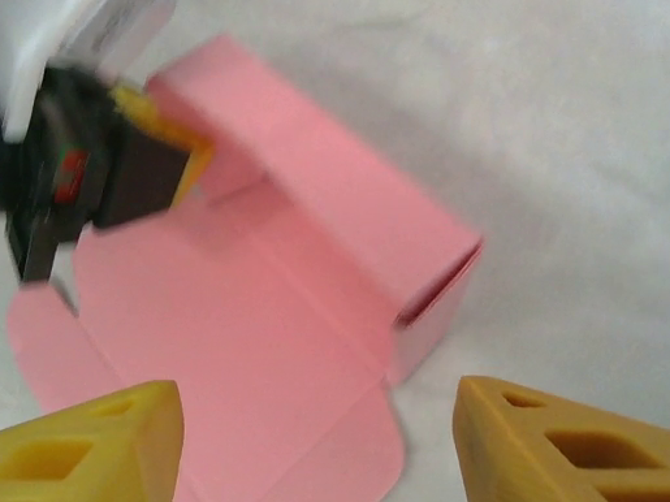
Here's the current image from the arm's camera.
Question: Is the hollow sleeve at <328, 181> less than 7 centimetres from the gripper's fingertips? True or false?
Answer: false

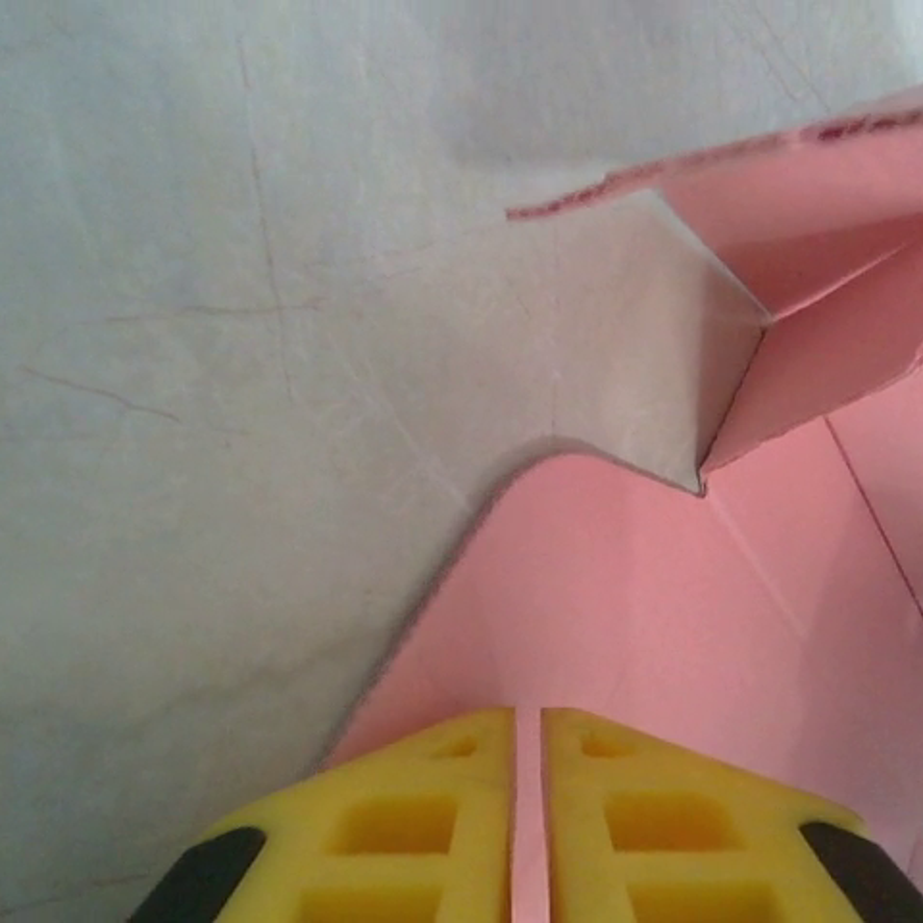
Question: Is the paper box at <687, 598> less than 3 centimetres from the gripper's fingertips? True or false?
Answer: false

